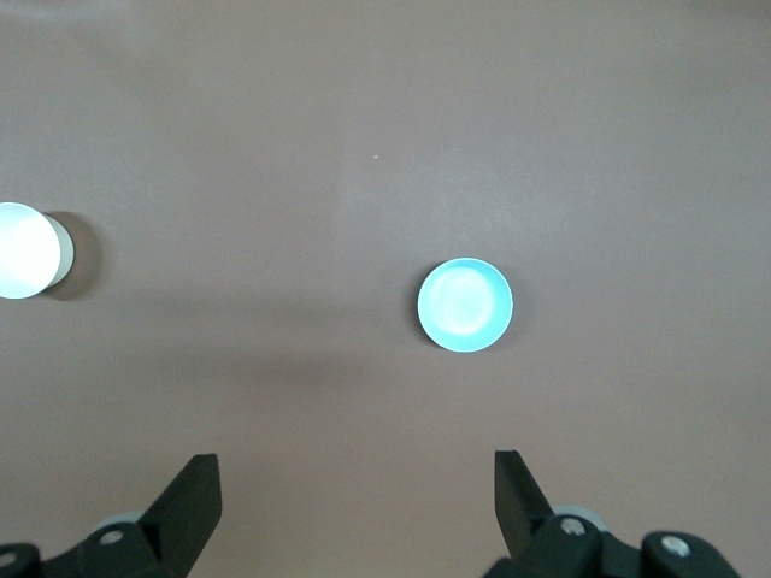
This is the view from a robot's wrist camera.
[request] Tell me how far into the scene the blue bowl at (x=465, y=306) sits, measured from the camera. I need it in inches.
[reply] 24.4in
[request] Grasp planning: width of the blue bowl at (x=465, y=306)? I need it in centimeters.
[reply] 12.3cm
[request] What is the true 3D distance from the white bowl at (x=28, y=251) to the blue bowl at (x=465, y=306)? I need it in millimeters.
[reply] 566mm
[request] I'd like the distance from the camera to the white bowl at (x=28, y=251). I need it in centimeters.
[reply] 58.8cm
